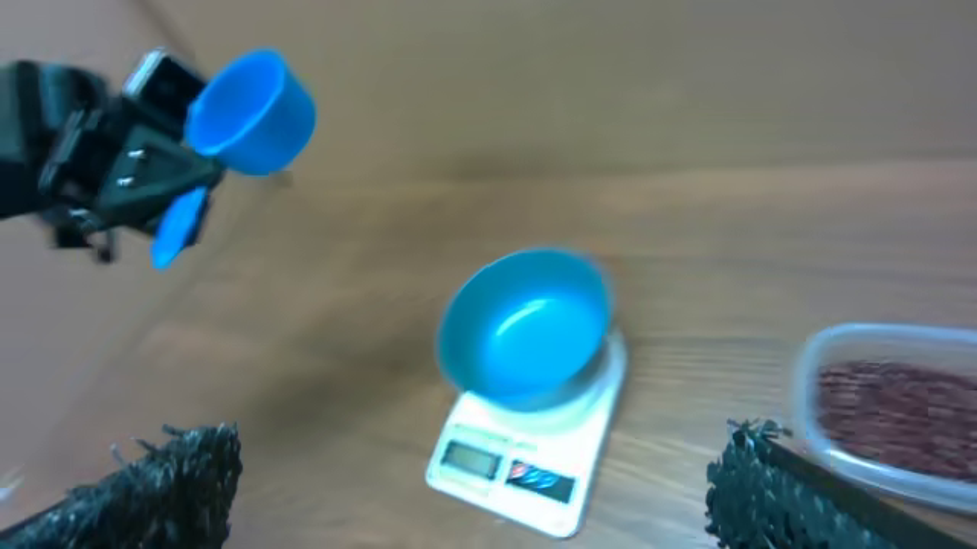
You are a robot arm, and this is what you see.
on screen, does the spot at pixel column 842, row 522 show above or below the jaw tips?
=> Below
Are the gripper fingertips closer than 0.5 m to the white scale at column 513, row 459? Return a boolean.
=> True
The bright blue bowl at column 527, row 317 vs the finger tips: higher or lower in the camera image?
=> Higher
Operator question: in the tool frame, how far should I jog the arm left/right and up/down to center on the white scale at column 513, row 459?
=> Right: 3 cm / down: 28 cm
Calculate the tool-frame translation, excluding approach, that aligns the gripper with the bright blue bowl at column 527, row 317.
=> Right: 4 cm / down: 20 cm
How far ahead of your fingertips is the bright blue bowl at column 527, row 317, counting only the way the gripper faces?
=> 40 cm
